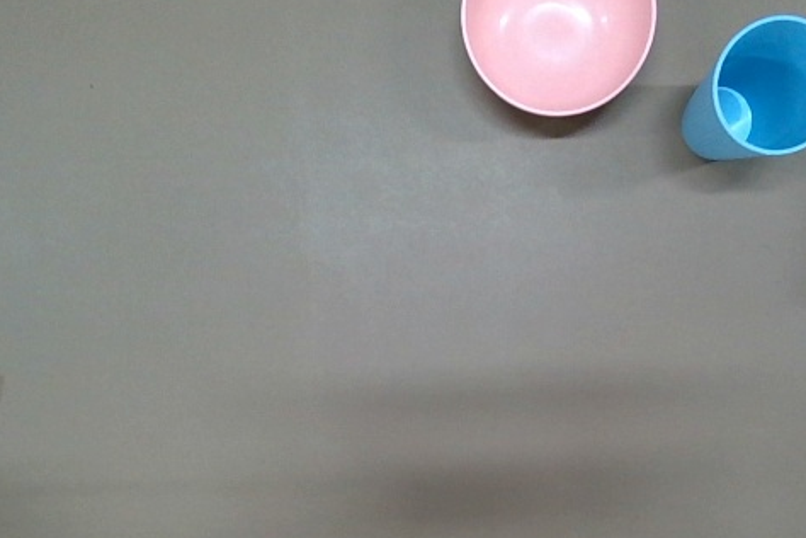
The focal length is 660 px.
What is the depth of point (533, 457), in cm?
55.0
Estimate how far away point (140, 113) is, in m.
0.518
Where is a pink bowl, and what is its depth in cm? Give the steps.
Position in the image: (560, 26)
Opposite edges: (463, 34), (652, 34)
Apparent size = 652 - 463 = 189 px
Physical size: about 13.3 cm
Distance from the camera = focal length * physical size / apparent size = 660 * 13.3 / 189 = 46.4 cm
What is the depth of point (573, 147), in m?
0.516
